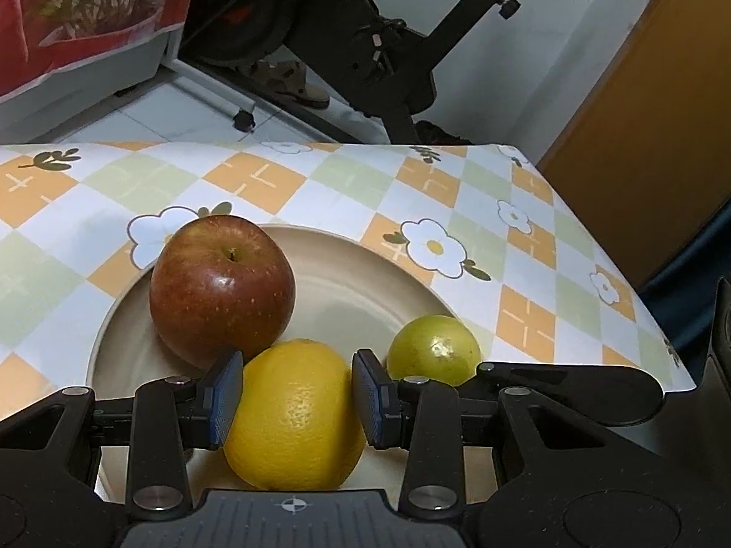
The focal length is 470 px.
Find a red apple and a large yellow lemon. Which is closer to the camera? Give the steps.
Red apple: at (222, 280), depth ≈ 17.9 cm
Large yellow lemon: at (295, 435), depth ≈ 14.1 cm
Depths: 14.1 < 17.9
Closer: large yellow lemon
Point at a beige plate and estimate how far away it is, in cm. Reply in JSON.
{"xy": [354, 297], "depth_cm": 26.1}
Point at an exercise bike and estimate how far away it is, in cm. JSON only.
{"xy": [254, 5], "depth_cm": 106.9}
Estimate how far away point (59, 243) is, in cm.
23.2
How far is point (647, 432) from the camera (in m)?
0.122
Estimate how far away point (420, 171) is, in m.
0.397
